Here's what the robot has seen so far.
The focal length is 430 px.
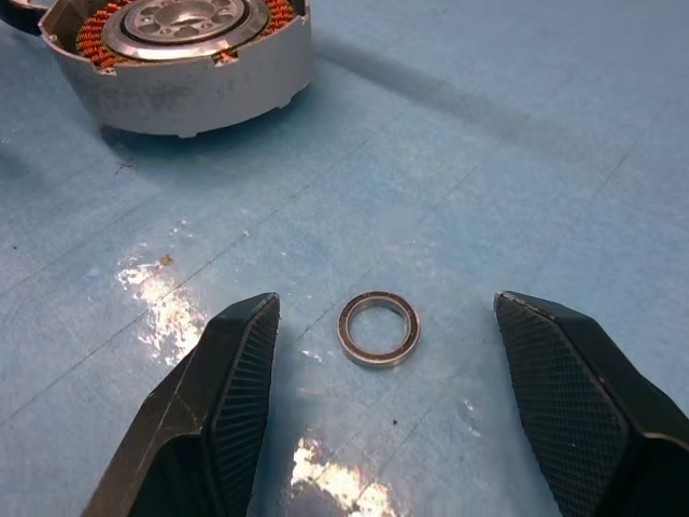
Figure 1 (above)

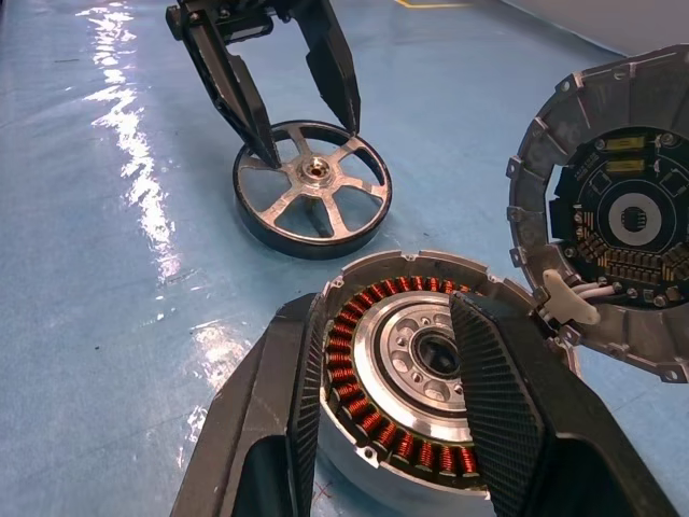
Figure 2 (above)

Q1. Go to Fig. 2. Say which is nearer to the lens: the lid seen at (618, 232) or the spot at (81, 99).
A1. The lid seen at (618, 232)

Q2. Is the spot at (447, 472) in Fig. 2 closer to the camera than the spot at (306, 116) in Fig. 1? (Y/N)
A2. Y

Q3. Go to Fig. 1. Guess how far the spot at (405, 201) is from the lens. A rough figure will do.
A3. Approx. 14 centimetres

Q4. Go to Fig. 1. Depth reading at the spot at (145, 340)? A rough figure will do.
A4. Approx. 11 centimetres

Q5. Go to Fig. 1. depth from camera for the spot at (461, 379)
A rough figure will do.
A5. Approx. 10 centimetres

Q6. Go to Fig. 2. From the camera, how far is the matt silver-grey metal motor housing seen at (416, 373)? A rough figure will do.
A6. Approx. 14 centimetres

